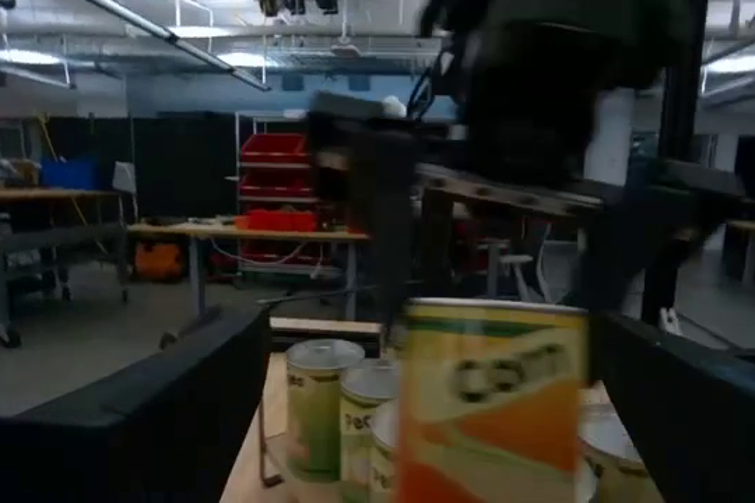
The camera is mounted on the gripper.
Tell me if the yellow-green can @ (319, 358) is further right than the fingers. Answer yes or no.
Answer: No
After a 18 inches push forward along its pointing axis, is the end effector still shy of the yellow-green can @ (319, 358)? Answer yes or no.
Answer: No
